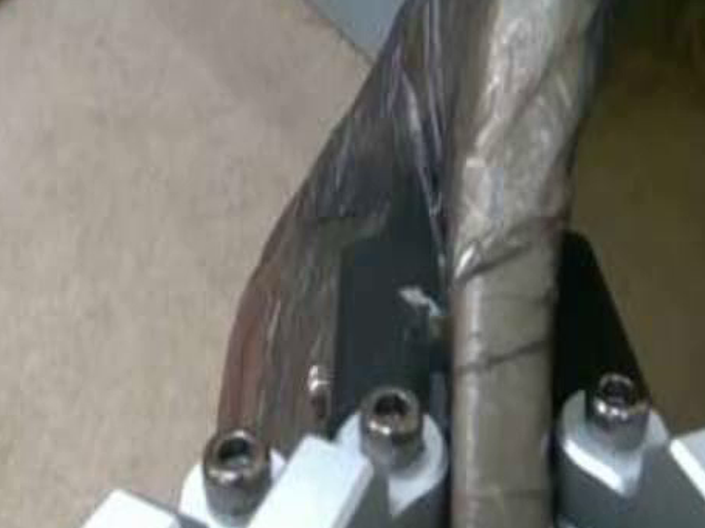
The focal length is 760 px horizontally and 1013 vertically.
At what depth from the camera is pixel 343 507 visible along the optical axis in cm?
7.8

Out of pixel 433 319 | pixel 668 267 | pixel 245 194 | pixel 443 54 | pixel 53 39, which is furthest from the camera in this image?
pixel 53 39

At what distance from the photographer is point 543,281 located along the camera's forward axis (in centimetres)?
9.1

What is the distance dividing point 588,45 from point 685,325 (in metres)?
0.123

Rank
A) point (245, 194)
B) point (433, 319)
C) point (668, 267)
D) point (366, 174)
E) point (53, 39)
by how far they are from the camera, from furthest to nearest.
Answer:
point (53, 39), point (245, 194), point (668, 267), point (366, 174), point (433, 319)

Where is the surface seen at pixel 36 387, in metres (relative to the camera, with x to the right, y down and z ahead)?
(-0.208, 0.061, 0.501)

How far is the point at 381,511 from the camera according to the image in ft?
0.279

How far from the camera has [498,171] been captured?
92 mm

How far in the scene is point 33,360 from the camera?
513 mm

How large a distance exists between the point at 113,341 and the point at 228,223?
4.35 inches

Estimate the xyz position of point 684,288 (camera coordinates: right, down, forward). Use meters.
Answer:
(0.087, 0.005, 0.199)

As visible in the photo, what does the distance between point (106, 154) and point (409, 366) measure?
0.560m

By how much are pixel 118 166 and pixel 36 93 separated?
107mm

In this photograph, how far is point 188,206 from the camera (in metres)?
0.591

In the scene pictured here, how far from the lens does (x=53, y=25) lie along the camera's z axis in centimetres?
69.9

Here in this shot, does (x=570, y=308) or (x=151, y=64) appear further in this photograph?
(x=151, y=64)

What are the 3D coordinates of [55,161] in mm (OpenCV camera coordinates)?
(-240, -62, 610)

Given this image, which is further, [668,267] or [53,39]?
[53,39]

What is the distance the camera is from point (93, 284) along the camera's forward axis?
549 millimetres

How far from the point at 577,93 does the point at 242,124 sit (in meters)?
0.563

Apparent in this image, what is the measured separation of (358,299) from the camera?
114 millimetres

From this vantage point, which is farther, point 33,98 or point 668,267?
point 33,98

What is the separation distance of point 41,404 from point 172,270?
4.56 inches
